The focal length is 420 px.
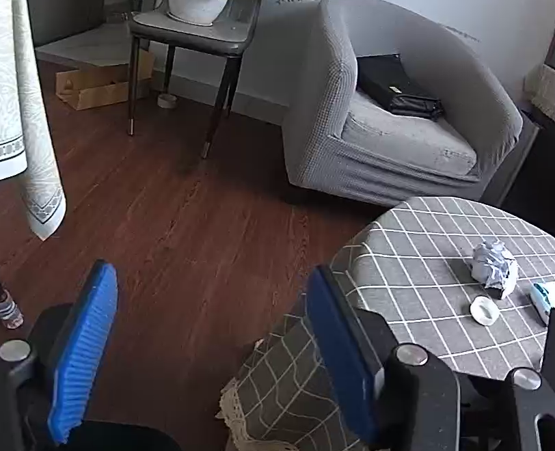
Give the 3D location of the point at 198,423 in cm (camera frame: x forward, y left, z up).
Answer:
(73.5, 13.6, -38.4)

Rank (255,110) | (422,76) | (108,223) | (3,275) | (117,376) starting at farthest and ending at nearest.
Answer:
(255,110)
(422,76)
(108,223)
(3,275)
(117,376)

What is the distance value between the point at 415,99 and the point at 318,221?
0.52 metres

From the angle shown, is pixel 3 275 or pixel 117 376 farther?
pixel 3 275

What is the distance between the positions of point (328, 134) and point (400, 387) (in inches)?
44.36

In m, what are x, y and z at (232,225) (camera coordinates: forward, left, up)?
(1.231, 0.131, -0.001)

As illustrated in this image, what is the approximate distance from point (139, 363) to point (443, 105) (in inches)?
50.94

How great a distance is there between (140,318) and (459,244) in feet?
2.24

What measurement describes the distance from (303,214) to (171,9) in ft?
2.83

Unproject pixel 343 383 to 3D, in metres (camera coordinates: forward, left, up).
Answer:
(0.098, -0.017, -0.039)

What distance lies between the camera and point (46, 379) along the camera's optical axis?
0.08m

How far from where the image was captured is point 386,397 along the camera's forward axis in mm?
87

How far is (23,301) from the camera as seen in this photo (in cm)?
79.7

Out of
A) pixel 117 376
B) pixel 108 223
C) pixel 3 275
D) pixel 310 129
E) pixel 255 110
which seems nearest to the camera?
pixel 117 376

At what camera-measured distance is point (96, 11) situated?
238.7 centimetres

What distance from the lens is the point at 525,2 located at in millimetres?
1402

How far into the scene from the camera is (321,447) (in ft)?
1.21

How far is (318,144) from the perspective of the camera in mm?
1189

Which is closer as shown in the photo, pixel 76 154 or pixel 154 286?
pixel 154 286

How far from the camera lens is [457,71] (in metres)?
1.37

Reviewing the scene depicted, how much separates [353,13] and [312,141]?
60.0 cm

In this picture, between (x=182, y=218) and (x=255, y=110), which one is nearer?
(x=182, y=218)

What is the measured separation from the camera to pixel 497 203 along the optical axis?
5.515 feet
